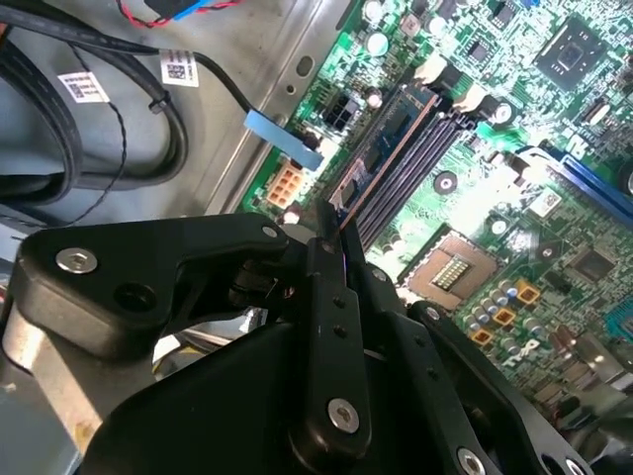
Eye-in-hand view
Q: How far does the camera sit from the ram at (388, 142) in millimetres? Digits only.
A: 167
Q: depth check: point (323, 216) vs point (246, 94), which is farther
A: point (246, 94)
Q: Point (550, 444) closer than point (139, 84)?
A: yes
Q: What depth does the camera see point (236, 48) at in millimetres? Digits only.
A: 172
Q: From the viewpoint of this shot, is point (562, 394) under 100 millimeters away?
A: no
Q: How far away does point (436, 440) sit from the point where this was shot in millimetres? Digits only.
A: 65
